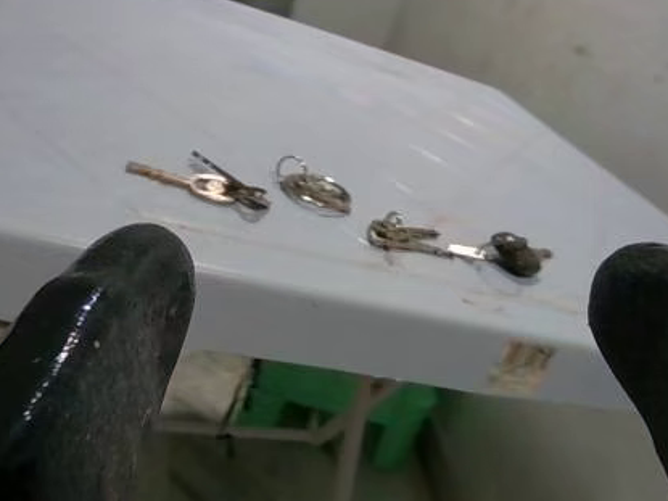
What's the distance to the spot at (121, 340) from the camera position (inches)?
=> 2.9 inches
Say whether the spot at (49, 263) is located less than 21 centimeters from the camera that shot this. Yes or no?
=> no
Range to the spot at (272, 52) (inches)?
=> 29.9 inches
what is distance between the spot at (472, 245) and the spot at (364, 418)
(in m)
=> 0.521 meters
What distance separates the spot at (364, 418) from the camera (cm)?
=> 90.6 centimeters
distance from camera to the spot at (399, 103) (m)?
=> 0.760 meters
